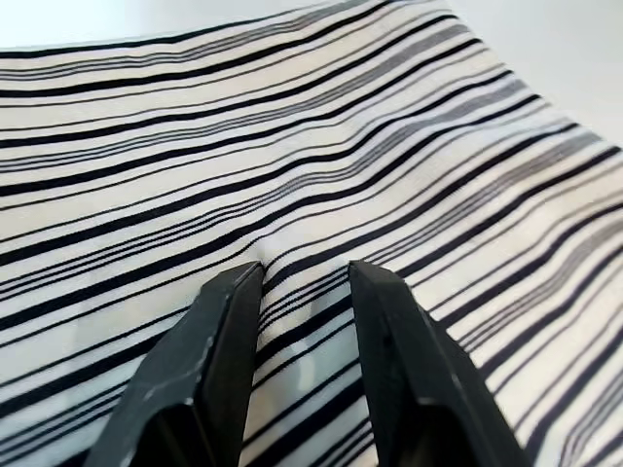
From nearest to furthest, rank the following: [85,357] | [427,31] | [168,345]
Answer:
[168,345], [85,357], [427,31]

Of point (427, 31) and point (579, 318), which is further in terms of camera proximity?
point (427, 31)

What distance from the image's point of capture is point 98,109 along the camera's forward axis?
0.120 m

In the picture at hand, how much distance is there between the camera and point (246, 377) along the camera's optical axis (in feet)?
0.241

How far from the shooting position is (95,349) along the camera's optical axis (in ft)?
0.282

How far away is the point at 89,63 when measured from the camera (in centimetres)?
12.7

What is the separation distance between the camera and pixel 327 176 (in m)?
0.124

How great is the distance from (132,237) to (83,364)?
0.041 m

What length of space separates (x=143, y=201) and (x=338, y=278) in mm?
76

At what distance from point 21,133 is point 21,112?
1.1 centimetres

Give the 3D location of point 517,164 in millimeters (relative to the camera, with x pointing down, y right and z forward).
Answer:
(-39, 93, 133)

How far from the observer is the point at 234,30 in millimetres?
150

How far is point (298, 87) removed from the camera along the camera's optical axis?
0.470 ft

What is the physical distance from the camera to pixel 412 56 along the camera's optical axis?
163 mm

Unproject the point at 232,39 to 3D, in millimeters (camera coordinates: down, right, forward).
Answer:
(-106, -39, 148)

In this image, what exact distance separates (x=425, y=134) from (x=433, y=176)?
25 mm

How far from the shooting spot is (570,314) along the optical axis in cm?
10.7

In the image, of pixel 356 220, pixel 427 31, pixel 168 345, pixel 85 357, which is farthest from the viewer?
pixel 427 31

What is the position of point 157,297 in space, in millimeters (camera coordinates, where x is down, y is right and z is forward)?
(15, -49, 96)

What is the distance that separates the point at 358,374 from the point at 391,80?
0.145 m

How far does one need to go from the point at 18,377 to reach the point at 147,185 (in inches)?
2.75

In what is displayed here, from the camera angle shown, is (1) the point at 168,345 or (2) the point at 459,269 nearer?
(1) the point at 168,345

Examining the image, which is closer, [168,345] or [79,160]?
[168,345]
